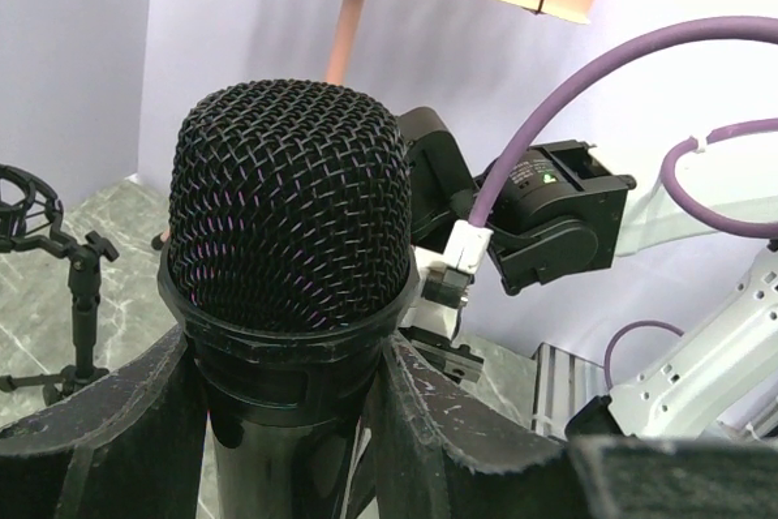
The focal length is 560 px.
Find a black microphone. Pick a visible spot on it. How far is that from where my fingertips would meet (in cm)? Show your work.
Where the fingertips would meet: at (294, 329), depth ~ 14.9 cm
Black microphone: at (286, 273), depth ~ 9.2 cm
Ahead = object depth - fingertip depth = 9.2 - 14.9 = -5.7 cm
Right of the fingertips ~ 0.1 cm
Down from the fingertips ~ -1.6 cm
Total distance = sqrt(ahead**2 + right**2 + down**2) = sqrt((-5.7)**2 + 0.1**2 + (-1.6)**2) = 5.9 cm
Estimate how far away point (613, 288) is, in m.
0.762
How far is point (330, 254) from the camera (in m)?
0.092
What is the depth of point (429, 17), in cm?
68.9
